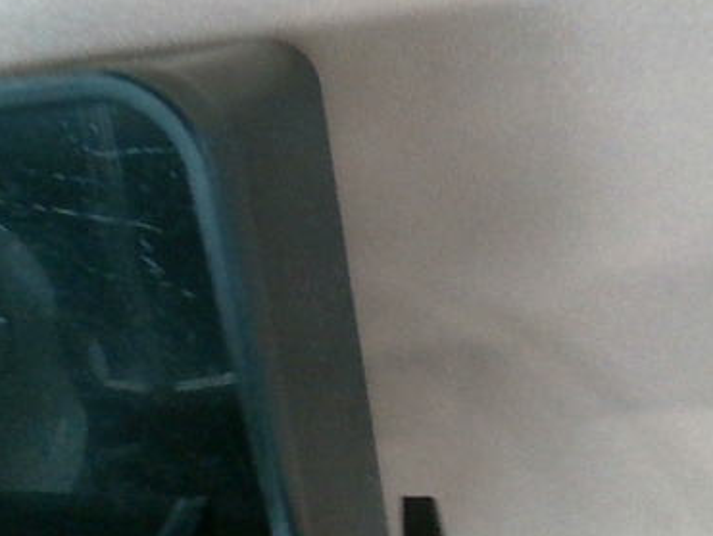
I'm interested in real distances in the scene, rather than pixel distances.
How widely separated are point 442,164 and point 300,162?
46mm

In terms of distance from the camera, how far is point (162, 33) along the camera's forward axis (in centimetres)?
18.5

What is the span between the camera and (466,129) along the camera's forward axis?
7.18 inches

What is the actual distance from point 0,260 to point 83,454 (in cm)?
6.9

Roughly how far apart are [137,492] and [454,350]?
0.12 metres

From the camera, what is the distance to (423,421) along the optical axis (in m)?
0.22

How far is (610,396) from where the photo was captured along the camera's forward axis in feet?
0.68

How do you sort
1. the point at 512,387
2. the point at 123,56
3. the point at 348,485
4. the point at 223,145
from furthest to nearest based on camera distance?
the point at 512,387, the point at 123,56, the point at 348,485, the point at 223,145

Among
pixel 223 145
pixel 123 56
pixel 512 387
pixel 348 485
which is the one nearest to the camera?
pixel 223 145

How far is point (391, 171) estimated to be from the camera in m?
0.19

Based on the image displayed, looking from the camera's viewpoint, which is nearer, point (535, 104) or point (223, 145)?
point (223, 145)

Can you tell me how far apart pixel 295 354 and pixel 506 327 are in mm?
88

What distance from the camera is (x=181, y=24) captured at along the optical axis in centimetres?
18.3

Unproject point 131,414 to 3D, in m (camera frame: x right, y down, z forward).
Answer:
(-0.069, 0.045, 0.229)

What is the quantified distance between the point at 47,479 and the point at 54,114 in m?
0.13

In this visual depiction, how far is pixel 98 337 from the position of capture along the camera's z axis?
220 mm

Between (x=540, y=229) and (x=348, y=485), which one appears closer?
(x=348, y=485)

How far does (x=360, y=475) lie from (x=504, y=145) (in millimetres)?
89

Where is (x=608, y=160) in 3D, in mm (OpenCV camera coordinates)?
(61, -26, 179)

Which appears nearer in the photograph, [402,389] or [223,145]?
[223,145]

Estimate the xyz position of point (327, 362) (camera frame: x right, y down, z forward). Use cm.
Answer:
(-0.6, 2.0, 15.9)

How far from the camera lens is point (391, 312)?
0.676 ft

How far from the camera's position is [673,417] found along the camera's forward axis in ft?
0.67
